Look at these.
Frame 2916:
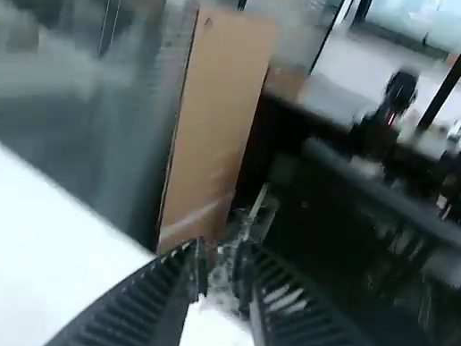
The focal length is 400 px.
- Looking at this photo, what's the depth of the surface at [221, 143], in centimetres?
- about 130.8 cm
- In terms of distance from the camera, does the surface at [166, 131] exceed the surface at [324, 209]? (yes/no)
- yes
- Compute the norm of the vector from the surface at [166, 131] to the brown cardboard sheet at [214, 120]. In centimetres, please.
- about 14.7 cm
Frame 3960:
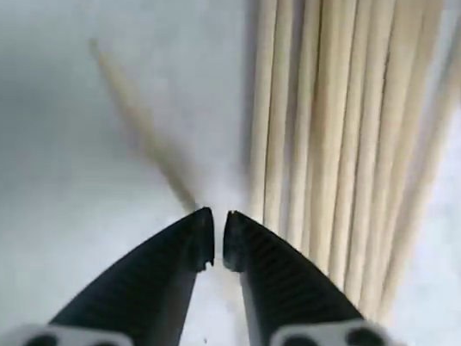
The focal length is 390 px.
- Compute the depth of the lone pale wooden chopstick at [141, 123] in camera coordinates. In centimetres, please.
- about 13.3 cm
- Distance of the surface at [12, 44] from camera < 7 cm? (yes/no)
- no
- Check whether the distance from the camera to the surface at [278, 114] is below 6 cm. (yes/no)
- no
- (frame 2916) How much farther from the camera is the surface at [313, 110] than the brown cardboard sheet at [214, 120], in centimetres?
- about 24.3 cm
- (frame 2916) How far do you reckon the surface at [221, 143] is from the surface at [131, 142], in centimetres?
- about 32.2 cm
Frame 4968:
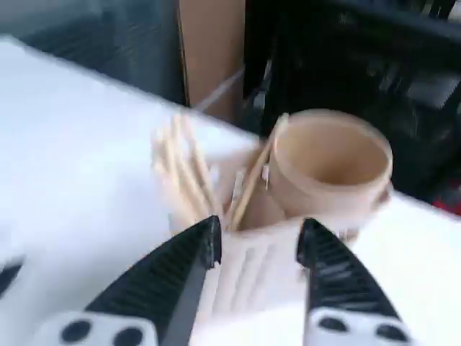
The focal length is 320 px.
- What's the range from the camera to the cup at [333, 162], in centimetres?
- about 24.8 cm
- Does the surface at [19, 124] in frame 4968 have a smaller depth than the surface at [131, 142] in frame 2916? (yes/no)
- yes
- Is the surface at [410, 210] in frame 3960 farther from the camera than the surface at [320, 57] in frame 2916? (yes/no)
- no
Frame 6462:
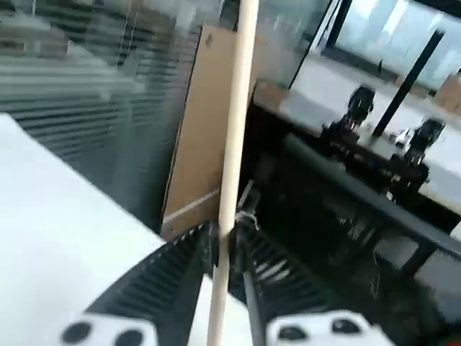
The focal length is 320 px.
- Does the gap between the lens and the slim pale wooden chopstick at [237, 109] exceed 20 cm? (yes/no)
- no
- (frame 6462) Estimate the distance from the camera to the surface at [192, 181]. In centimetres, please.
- about 128.2 cm
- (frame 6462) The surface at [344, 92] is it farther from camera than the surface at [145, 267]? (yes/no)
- yes
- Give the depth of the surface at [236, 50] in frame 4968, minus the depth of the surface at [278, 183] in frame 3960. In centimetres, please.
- 115.5 cm
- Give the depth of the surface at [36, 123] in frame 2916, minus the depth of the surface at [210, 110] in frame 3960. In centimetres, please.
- 70.2 cm
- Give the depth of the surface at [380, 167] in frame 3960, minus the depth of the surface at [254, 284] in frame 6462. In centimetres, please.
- 5.1 cm
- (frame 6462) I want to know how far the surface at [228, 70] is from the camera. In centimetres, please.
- about 112.6 cm
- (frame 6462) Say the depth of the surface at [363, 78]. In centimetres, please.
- about 195.9 cm
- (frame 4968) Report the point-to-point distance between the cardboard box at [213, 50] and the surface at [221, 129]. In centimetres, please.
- about 78.0 cm
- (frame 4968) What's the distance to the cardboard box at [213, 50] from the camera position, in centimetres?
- about 116.1 cm
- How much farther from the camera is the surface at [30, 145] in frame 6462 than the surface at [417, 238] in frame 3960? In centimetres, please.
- 38.2 cm
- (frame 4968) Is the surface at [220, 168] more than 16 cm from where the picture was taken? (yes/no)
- yes
